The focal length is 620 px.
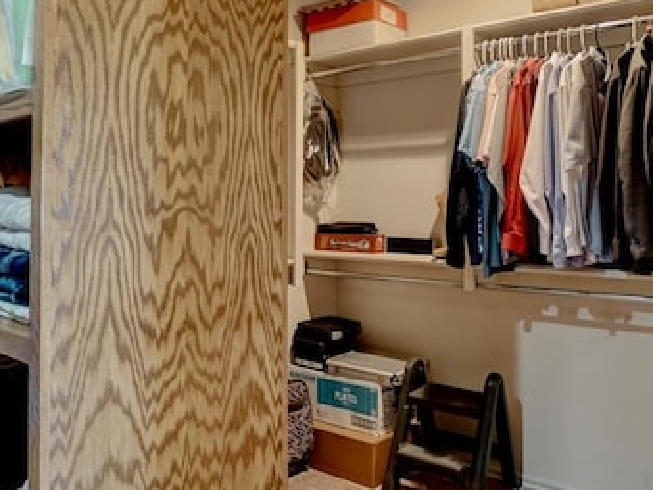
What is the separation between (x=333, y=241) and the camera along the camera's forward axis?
320 cm

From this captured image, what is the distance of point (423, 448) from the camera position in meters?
2.87

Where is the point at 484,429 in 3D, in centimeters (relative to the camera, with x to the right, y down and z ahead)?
(66, 75, 262)

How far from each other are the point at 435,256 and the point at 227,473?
1616 millimetres

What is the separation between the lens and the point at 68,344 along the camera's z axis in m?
1.10

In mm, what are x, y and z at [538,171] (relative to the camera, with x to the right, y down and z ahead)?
(790, -273, 2261)

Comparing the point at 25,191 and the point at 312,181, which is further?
the point at 312,181

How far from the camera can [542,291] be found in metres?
2.74

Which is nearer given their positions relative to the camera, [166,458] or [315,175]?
[166,458]

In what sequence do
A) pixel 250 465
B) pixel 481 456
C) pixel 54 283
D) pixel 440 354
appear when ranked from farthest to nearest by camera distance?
pixel 440 354 → pixel 481 456 → pixel 250 465 → pixel 54 283

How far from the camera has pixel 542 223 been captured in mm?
2268

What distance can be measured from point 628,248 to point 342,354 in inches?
63.4

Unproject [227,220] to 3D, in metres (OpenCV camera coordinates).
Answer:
(-0.21, -0.06, 1.33)

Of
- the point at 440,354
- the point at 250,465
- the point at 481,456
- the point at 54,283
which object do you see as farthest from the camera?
the point at 440,354

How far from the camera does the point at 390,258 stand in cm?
290

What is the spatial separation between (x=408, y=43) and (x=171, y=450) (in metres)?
2.16

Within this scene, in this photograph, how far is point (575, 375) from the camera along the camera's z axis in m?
2.72

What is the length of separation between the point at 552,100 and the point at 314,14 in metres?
1.44

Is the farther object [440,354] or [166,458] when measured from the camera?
[440,354]

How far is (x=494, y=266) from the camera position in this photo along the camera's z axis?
8.06ft

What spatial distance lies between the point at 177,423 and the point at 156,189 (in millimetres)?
455

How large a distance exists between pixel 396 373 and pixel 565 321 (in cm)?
80

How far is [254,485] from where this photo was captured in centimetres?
142
